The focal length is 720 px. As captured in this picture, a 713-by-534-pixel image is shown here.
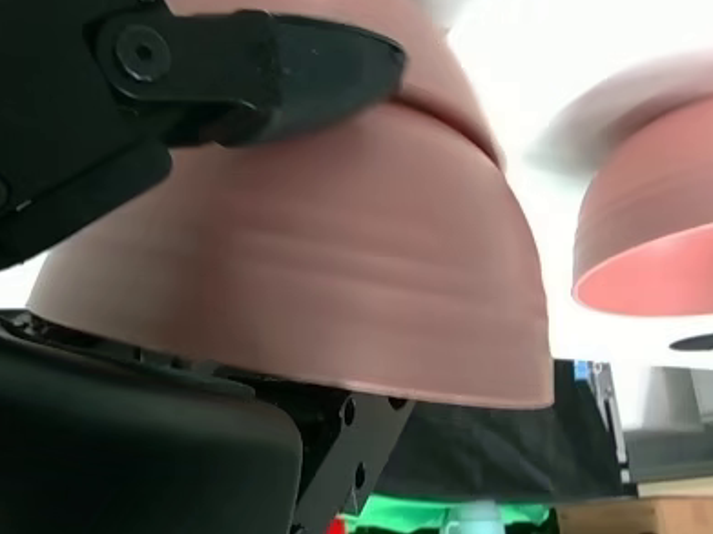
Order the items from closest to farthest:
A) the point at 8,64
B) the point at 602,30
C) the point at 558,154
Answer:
the point at 8,64 < the point at 602,30 < the point at 558,154

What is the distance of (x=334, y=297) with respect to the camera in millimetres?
124

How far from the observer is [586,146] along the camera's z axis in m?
0.284

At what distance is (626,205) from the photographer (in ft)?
0.785

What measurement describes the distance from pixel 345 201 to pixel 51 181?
57 millimetres

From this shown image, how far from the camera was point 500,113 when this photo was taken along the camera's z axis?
0.839 feet

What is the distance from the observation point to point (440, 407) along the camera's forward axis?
2.893 feet

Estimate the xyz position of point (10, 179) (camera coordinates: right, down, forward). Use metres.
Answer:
(-0.039, -0.010, 0.079)

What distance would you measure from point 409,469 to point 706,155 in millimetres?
676

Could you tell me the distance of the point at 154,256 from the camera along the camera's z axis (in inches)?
4.91

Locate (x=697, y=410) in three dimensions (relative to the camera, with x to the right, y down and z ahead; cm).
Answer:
(78.5, 33.1, 170.7)

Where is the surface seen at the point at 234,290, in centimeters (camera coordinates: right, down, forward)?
(-2.1, 0.4, 12.2)

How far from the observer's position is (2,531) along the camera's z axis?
6.3cm

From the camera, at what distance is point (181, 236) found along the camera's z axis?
126mm

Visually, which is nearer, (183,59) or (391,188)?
(183,59)

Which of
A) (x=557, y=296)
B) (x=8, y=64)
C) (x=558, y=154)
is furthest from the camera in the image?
(x=557, y=296)

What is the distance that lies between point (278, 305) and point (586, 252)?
0.158 m

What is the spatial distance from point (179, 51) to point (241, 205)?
0.039 m

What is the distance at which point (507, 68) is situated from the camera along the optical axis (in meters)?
0.229

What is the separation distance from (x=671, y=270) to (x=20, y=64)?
0.278 meters

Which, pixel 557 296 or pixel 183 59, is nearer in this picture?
pixel 183 59

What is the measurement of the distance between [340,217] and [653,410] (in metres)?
1.819
